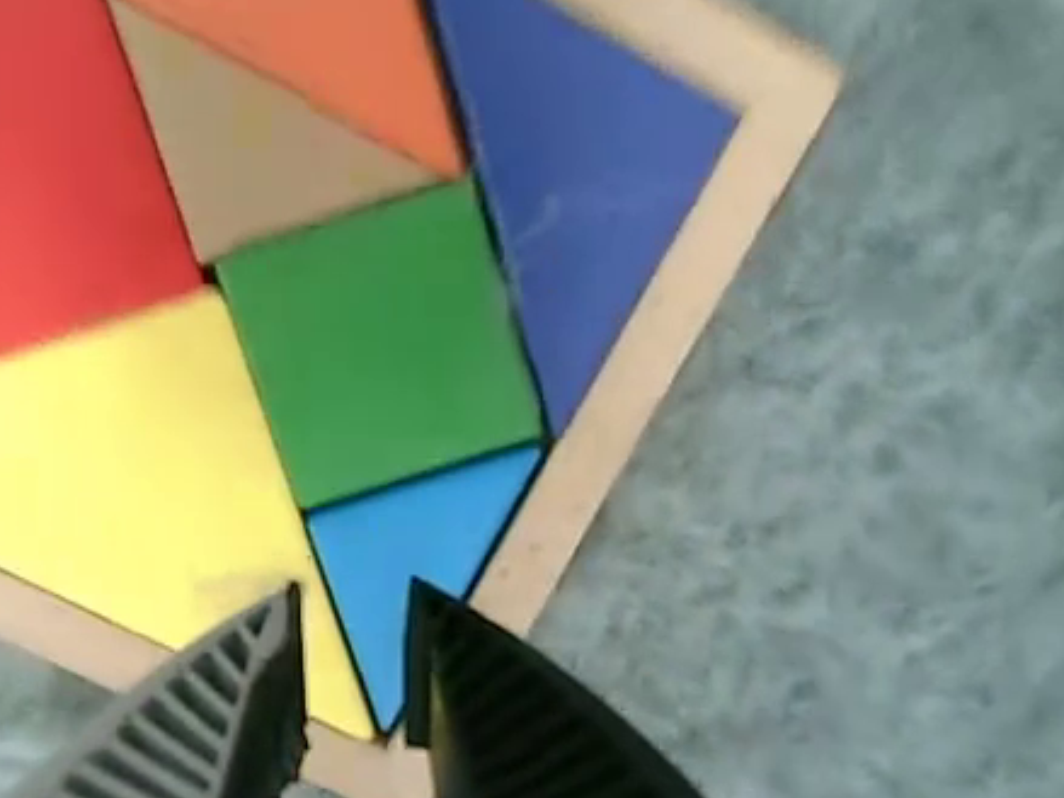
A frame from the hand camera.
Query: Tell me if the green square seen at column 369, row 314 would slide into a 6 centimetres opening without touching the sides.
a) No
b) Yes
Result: b) Yes
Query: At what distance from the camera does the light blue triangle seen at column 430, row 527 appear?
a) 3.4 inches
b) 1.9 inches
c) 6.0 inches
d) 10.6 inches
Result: c) 6.0 inches
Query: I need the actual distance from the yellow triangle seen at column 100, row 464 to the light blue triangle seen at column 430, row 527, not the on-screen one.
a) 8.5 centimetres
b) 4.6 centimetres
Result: b) 4.6 centimetres
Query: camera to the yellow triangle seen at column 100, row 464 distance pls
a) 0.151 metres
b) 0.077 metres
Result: a) 0.151 metres
